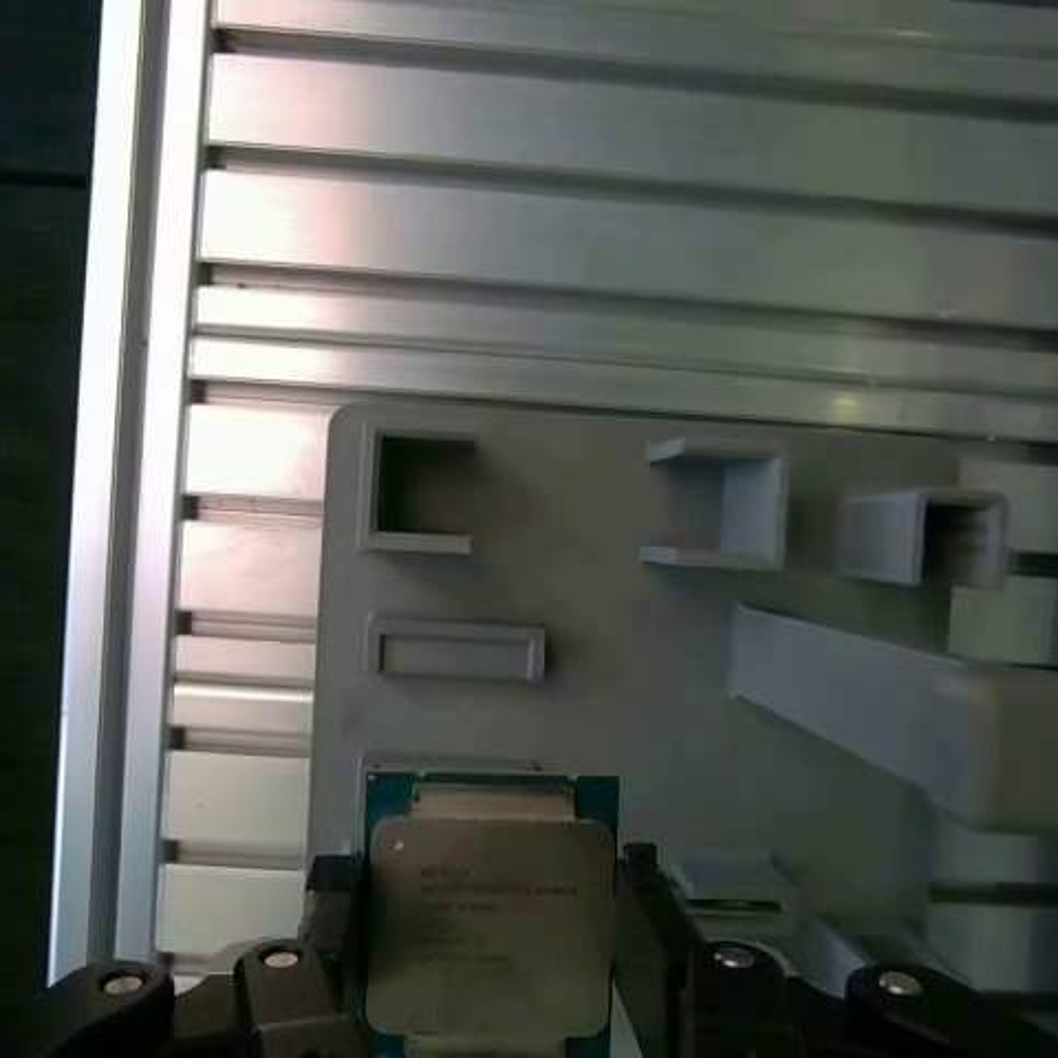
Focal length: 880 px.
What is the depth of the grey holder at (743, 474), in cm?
26.3
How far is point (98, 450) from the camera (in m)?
0.297
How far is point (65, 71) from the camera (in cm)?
111.6
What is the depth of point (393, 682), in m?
0.294
